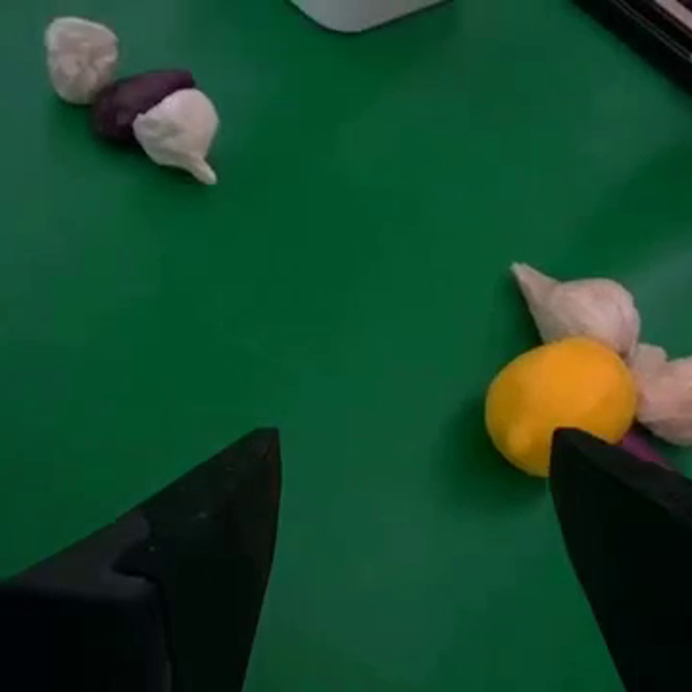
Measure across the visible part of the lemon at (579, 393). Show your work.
True span ≈ 6.0 cm
Opposite edges: (488, 436), (629, 370)
Span in the image = √((629 − 488)² + (436 − 370)²) = 156 px
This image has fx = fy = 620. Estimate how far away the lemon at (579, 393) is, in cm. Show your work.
Depth = focal length × true span / span in the image = 620 × 6.0 / 156 = 23.8 cm
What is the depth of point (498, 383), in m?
0.23
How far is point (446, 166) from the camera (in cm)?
34.4
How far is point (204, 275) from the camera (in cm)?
24.9
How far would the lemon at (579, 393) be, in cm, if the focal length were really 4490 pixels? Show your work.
Depth = focal length × true span / span in the image = 4490 × 6.0 / 156 = 172.7 cm
